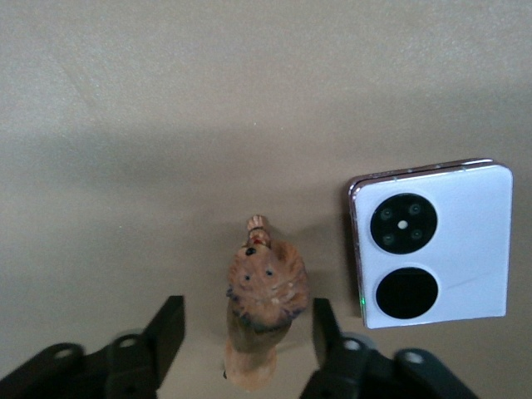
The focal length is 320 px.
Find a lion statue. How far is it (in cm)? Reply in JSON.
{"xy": [264, 312], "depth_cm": 10.7}
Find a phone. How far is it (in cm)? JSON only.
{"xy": [434, 244], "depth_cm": 15.7}
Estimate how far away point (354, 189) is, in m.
0.16
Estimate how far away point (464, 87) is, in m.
0.15
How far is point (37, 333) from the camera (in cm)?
21.4
